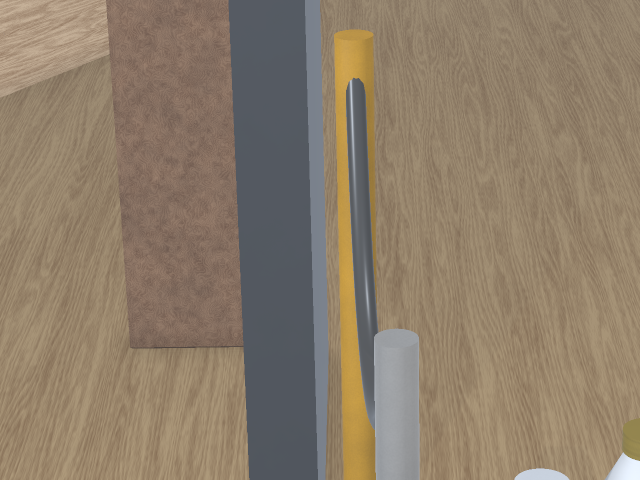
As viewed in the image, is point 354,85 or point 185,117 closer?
point 354,85

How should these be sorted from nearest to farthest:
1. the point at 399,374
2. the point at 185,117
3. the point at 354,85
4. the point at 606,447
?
the point at 399,374 < the point at 354,85 < the point at 606,447 < the point at 185,117

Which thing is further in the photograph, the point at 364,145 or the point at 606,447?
the point at 606,447

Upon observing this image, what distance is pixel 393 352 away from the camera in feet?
2.157

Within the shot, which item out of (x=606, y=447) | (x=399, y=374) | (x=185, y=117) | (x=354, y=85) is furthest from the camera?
(x=185, y=117)

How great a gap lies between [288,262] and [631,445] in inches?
43.54

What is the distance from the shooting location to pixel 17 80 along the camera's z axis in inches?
173.80

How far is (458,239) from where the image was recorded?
3494 millimetres

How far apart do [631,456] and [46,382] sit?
79.22 inches

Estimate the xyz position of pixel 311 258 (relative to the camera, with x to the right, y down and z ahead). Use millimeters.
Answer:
(-10, 21, 2141)

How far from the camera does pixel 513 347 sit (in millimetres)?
3055

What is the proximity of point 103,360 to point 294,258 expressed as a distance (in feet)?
3.211

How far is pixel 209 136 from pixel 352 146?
2068 mm

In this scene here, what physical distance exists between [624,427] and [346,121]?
0.985 feet

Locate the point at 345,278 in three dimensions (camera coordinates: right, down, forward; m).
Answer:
(0.013, 0.019, 0.922)

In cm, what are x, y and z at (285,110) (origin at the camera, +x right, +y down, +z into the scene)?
(-3.9, -14.6, 207.3)

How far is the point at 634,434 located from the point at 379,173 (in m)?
2.783

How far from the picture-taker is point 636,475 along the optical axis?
106.6 cm

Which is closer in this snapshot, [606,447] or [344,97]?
[344,97]

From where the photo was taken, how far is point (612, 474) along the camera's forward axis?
1081mm

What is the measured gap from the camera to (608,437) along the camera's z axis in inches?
108.75

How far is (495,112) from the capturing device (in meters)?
4.187

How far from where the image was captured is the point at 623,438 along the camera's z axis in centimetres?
107.1
